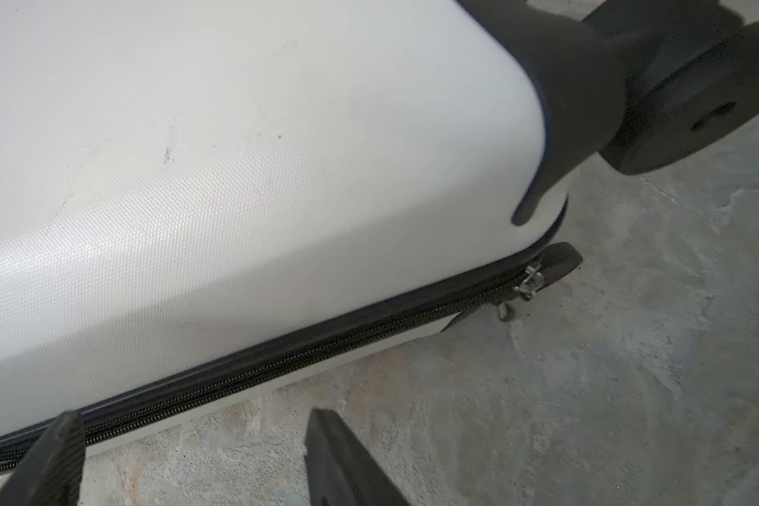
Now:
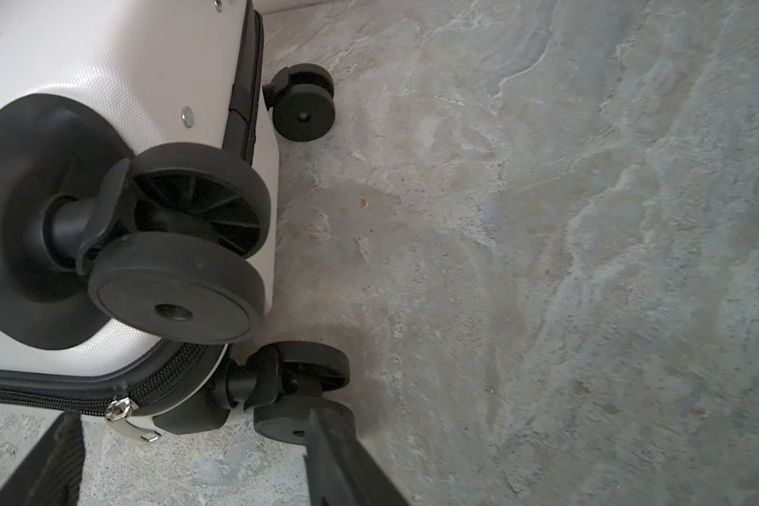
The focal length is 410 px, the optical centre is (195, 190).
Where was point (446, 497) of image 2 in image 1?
out of view
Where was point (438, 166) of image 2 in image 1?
[627, 270]
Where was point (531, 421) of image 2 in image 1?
out of view
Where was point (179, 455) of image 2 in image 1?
[267, 472]
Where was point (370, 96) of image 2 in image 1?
hidden
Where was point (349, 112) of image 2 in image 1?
hidden
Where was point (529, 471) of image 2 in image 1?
out of view
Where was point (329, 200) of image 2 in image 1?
hidden
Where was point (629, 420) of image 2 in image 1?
out of view
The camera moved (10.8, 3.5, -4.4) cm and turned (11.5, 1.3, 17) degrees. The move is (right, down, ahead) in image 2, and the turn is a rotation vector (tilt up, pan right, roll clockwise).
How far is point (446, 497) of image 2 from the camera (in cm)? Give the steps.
Same point in image 1: out of view, so can't triangulate
Depth ~ 21.4 cm
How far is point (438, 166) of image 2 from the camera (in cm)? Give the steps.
Same point in image 1: (627, 270)
Lens distortion: small
Corrected for the turn = (627, 270) rotated by (-11.5, -1.3, -17) degrees = (636, 222)
Parallax in x = 636 - 438 = 198 px
Pixels from centre = 636 - 195 = 441 px
Depth = (focal length * move right - pixels from centre * move ahead) / parallax = (410 * 10.8 - 441 * (-4.4)) / 198 = (4428 - (-1940.4)) / 198 = 6368.4 / 198 = 32.2 cm
